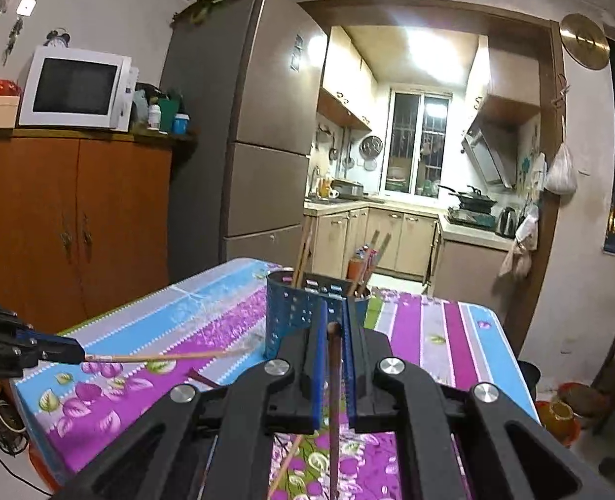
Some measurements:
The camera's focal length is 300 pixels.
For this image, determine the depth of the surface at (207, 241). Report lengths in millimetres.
1154 millimetres
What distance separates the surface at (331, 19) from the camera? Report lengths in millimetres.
1563 millimetres
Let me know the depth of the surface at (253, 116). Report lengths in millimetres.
1060 millimetres
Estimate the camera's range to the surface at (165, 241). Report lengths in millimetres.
1138 millimetres
